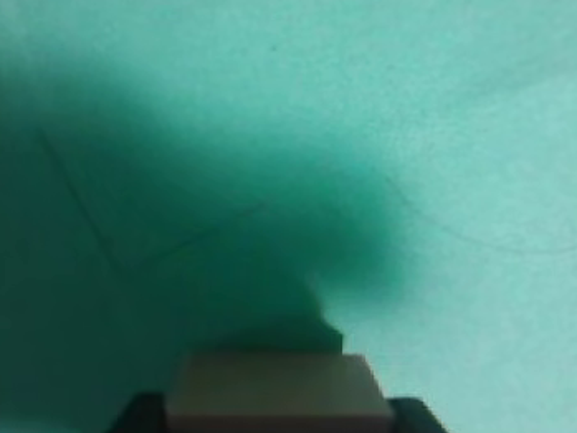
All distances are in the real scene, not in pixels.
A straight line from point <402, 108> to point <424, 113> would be 4 millimetres long.
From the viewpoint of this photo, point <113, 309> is 137 millimetres away.
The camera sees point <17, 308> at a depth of 135 millimetres.
